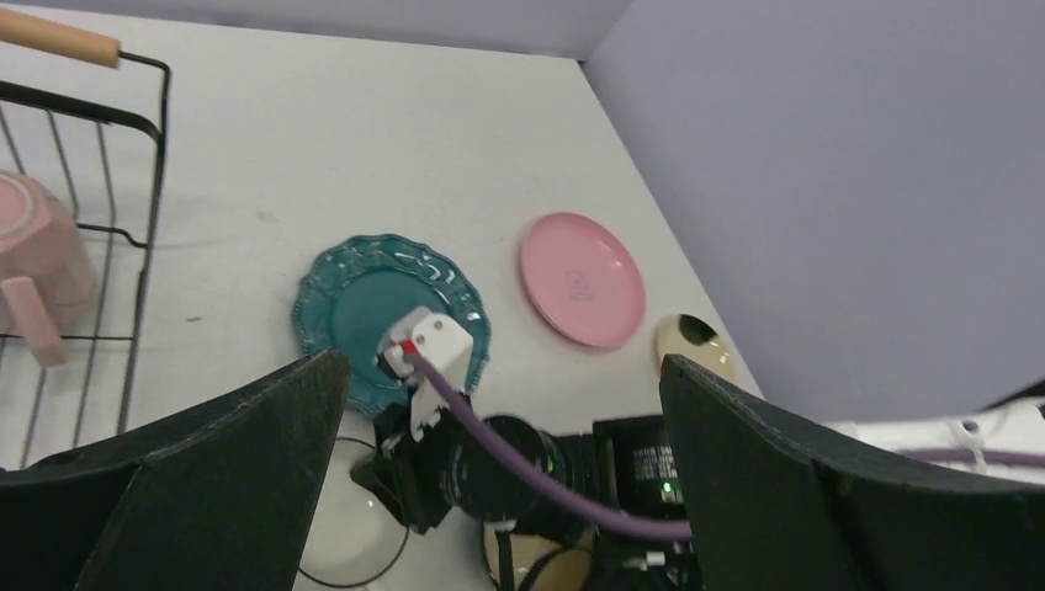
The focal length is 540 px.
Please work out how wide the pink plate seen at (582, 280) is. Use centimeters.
roughly 20 centimetres
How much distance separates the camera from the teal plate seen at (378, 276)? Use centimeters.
roughly 57 centimetres
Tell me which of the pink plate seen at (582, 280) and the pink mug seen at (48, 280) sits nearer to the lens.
the pink mug
